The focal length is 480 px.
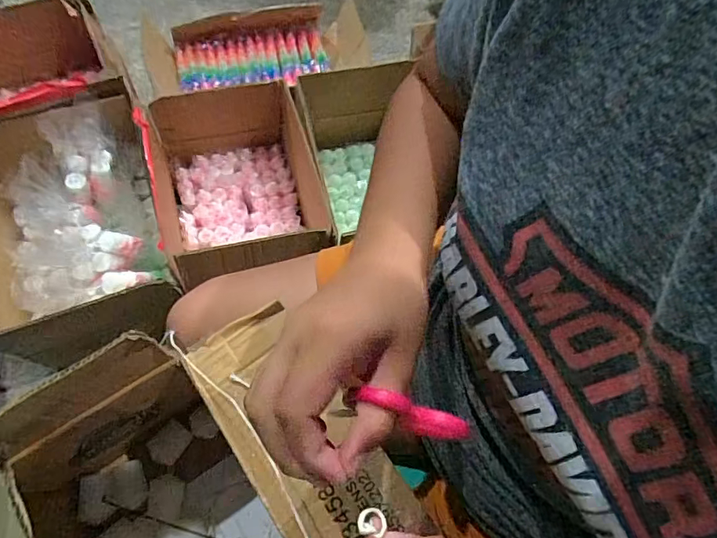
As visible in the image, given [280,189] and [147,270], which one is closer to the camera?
[147,270]

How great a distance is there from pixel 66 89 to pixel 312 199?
0.493 meters

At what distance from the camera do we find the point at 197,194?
0.968 m

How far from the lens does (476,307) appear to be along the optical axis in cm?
26.1

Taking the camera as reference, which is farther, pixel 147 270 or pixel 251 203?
pixel 251 203

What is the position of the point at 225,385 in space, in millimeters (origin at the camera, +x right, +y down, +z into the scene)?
(-111, 96, 390)

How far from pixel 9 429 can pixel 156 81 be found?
1.087 metres

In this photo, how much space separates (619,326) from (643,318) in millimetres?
11

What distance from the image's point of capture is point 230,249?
740 millimetres

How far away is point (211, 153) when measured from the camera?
100.0 centimetres

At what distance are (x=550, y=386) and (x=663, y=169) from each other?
4.20 inches

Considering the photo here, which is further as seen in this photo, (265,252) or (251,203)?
(251,203)

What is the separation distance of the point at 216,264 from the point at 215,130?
13.76 inches

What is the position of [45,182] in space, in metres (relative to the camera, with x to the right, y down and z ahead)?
(-0.565, -0.157, 0.821)

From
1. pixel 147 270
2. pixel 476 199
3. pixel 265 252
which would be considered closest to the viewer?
pixel 476 199

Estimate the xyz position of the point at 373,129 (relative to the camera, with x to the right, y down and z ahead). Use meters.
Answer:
(0.031, -0.316, 1.089)

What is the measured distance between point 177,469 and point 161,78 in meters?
1.010

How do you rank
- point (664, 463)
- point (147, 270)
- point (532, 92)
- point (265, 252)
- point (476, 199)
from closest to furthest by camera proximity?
point (664, 463) < point (532, 92) < point (476, 199) < point (265, 252) < point (147, 270)

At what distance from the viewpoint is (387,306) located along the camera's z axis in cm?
23.4

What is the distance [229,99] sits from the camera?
0.893 metres

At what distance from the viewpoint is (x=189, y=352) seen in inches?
15.79

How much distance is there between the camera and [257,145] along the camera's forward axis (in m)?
1.019

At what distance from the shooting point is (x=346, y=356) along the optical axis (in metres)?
0.216
